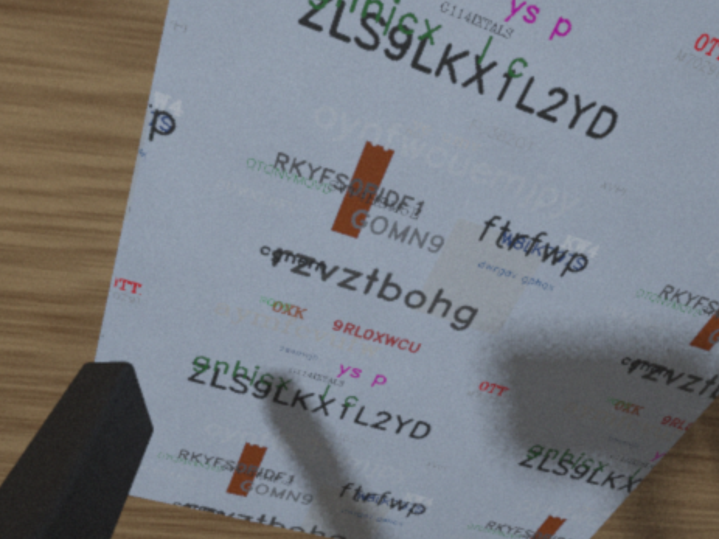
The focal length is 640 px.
### Give an estimate of the distance between the book at x=488, y=182 and the surface at x=597, y=194. Report lengths in millimetres. Return JSON.
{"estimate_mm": 23}

### Give an estimate of the distance between the surface at x=201, y=111 and the surface at x=662, y=413. Report lengths in millimetres. Return JSON.
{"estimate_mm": 136}

### Give an estimate of the distance between the surface at x=598, y=351 and the surface at x=505, y=173. Report lengths in millimetres. Return JSON.
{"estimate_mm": 56}

